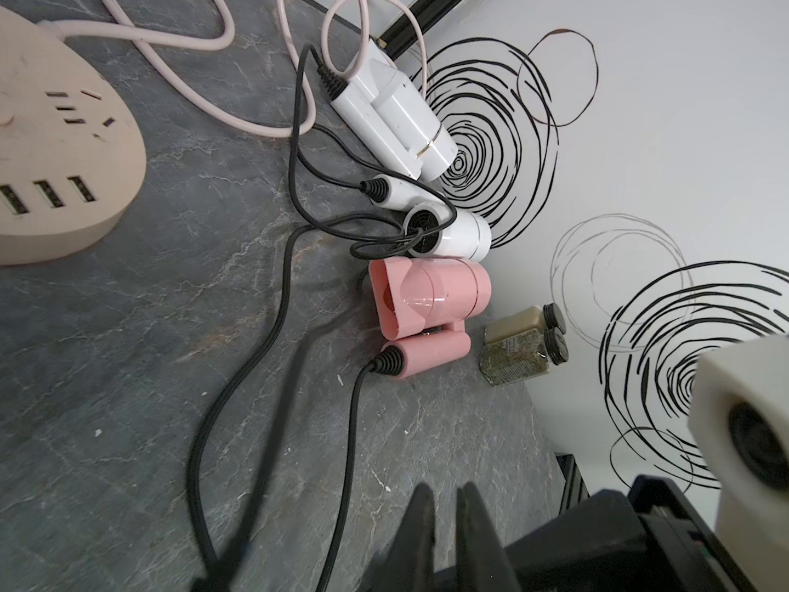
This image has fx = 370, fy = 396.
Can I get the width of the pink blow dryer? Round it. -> The breadth of the pink blow dryer is about 0.10 m.
